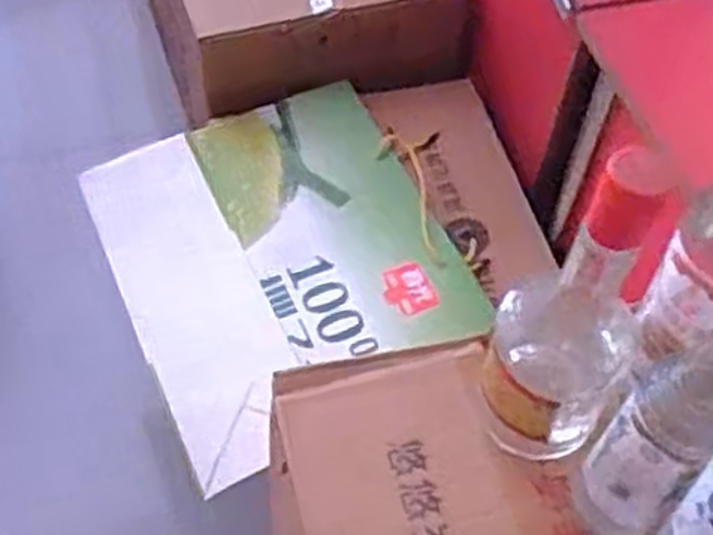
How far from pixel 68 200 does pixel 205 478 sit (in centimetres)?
80.0

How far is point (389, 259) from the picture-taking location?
1010mm

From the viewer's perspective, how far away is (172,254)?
105.1 centimetres

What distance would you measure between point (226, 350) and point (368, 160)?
0.878ft

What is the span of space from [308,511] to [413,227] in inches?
17.95

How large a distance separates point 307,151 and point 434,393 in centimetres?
48.3

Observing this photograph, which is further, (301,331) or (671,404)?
(301,331)

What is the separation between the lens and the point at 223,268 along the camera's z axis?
3.379 feet

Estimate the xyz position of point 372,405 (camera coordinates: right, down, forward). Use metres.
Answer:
(0.011, 0.092, 0.658)

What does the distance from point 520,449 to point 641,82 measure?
0.427 metres

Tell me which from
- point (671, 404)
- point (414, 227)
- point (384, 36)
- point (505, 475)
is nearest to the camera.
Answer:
point (671, 404)

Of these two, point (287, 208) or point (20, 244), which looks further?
point (20, 244)

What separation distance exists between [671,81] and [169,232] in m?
0.538

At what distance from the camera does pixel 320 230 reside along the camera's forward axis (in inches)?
40.71

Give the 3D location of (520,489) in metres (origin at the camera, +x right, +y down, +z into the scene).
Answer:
(0.106, 0.143, 0.635)

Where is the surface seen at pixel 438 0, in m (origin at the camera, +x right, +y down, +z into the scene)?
(0.101, -0.326, 1.205)

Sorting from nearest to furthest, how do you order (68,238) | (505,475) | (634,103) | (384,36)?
(505,475) → (634,103) → (384,36) → (68,238)

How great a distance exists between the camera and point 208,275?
102.7cm

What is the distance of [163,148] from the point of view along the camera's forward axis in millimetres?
1126

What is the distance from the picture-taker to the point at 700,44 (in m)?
0.876

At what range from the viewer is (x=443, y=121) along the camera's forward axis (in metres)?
1.151

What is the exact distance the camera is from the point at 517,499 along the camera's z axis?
630 millimetres

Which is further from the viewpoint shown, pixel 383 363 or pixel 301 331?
pixel 301 331
